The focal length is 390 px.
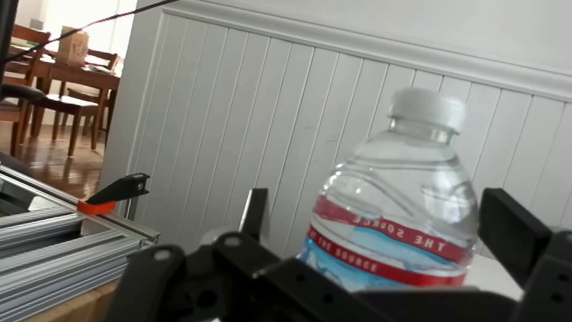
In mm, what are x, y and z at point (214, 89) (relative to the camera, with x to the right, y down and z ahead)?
(-264, -267, 1456)

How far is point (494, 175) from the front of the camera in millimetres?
1092

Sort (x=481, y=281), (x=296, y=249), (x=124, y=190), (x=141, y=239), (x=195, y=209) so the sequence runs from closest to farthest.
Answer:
(x=141, y=239), (x=124, y=190), (x=481, y=281), (x=296, y=249), (x=195, y=209)

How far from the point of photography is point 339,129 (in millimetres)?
1255

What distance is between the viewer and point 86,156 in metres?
3.34

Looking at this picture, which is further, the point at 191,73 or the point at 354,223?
the point at 191,73

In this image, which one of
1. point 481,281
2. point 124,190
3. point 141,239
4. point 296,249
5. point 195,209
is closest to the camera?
point 141,239

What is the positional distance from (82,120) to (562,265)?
4.40 meters

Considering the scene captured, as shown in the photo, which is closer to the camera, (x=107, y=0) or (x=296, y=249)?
(x=296, y=249)

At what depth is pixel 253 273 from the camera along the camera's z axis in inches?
3.77

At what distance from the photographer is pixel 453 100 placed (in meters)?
0.14

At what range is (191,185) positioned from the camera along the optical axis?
4.948 ft

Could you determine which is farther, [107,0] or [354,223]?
[107,0]

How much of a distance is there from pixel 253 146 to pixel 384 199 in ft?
4.16

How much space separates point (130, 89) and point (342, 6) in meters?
0.91

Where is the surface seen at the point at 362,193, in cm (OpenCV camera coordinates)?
(2.6, 1.1, 13.2)

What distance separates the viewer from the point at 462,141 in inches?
43.47

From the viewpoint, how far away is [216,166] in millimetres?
1455

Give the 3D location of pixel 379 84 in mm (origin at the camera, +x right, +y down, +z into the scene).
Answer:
(295, -240, 1209)

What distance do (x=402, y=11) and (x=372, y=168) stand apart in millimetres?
1233

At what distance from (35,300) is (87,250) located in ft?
0.20

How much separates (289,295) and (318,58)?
50.02 inches

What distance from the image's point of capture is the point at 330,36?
1277 mm
